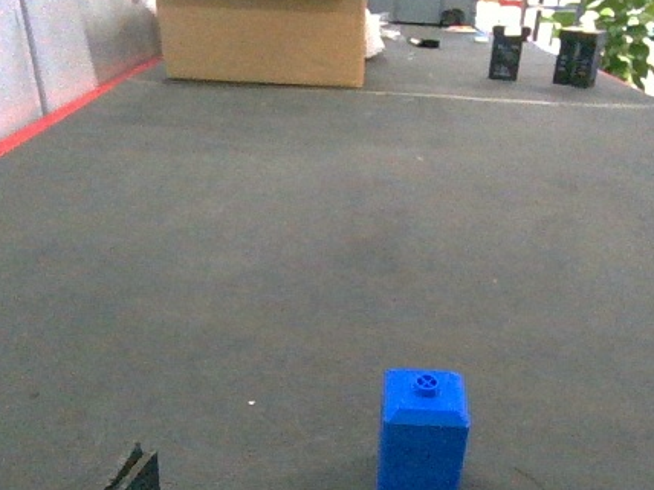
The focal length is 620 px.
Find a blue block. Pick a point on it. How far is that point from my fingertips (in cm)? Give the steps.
Where the fingertips would meet: pixel (418, 451), depth ≈ 10.0 cm
Blue block: pixel (424, 431), depth ≈ 31.7 cm
Forward = object depth - fingertip depth = 31.7 - 10.0 = 21.7 cm
Right of the fingertips ≈ 2.1 cm
Down from the fingertips ≈ 3.9 cm
Straight-line distance = √(forward² + right² + down²) = √(21.7² + 2.1² + 3.9²) = 22.1 cm
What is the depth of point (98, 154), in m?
0.906
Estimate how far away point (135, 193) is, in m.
0.773
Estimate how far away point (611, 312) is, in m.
0.564
